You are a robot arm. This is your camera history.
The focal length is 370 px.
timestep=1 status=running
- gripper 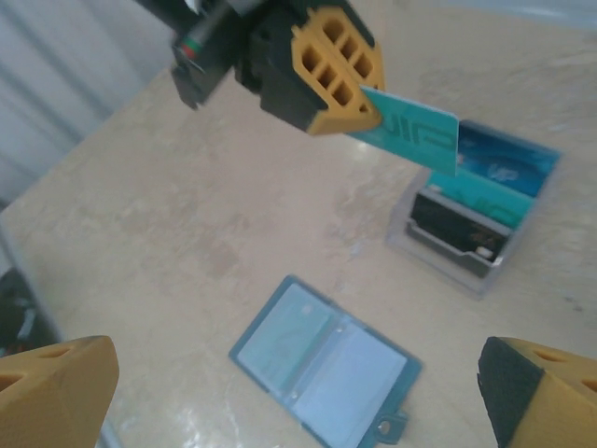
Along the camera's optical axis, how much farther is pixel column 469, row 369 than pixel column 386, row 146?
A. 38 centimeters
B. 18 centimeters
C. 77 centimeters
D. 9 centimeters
D
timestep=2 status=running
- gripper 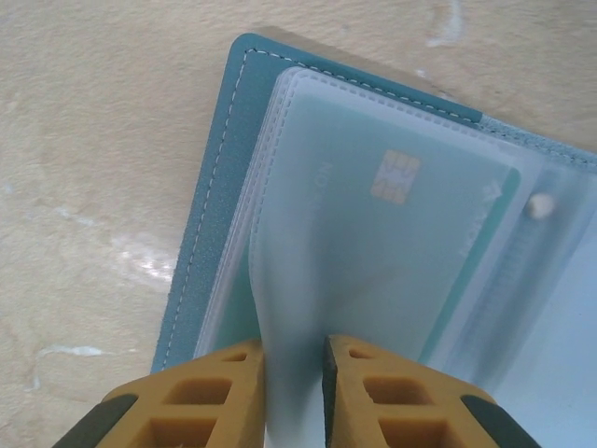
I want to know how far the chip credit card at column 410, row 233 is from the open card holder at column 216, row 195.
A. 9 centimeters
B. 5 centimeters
B
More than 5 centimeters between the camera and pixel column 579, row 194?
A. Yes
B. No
A
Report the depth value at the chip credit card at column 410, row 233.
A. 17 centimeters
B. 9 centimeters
B
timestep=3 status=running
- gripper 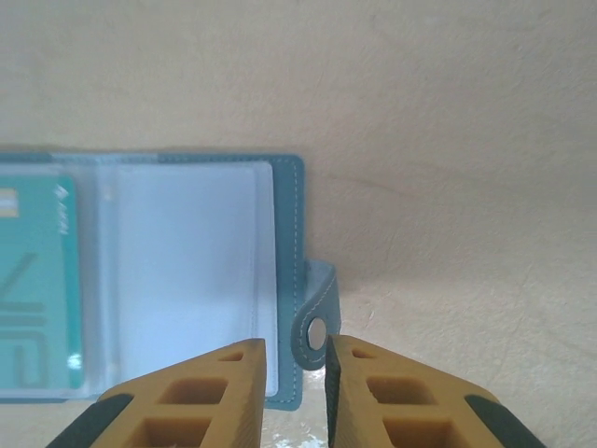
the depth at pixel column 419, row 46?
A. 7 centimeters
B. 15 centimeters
B
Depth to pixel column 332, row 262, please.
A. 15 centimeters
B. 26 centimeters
A
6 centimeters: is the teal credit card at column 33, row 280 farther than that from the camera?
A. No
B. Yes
B
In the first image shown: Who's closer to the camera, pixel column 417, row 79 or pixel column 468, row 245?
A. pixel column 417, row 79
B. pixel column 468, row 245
B
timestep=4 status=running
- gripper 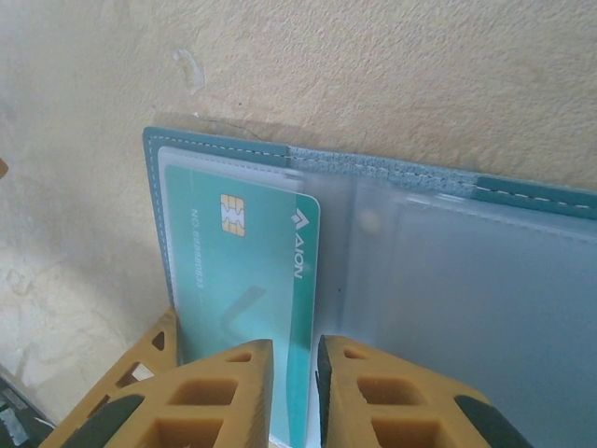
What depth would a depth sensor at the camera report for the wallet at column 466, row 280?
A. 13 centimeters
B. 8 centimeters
B
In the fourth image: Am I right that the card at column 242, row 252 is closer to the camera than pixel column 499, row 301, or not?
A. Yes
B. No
B
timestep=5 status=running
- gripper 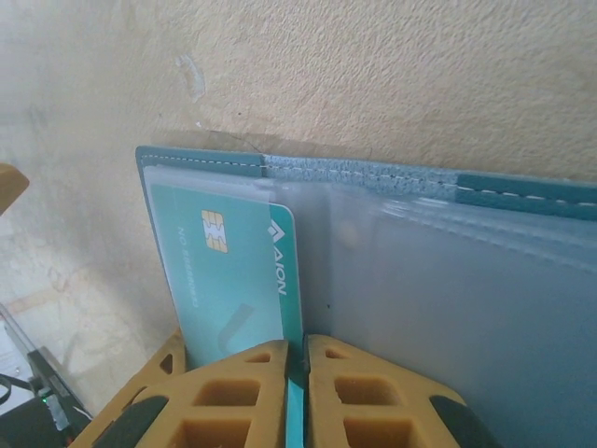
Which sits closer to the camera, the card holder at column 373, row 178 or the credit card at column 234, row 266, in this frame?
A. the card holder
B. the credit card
A
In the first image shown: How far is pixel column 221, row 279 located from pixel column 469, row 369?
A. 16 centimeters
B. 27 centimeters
B
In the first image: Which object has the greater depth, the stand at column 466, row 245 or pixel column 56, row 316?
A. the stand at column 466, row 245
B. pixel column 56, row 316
B
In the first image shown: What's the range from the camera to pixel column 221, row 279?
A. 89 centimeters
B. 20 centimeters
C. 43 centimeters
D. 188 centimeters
C
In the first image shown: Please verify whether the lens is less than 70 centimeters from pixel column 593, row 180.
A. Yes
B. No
A
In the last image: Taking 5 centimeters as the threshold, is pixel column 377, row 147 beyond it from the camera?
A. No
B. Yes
B
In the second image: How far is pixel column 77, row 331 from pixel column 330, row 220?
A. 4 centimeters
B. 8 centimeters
B
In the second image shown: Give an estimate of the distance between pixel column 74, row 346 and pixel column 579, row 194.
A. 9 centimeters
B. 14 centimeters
B
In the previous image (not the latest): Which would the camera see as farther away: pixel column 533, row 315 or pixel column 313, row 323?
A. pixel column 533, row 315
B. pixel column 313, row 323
B
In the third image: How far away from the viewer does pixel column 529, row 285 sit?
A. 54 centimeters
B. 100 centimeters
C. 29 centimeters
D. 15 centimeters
D
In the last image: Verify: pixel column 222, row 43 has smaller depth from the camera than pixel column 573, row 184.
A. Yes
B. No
B
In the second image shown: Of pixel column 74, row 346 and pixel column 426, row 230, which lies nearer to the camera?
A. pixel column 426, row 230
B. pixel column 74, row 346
A
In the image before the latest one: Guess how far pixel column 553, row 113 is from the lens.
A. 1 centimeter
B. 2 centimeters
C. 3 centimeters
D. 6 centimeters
D
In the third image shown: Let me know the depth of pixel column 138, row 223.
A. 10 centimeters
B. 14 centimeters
B
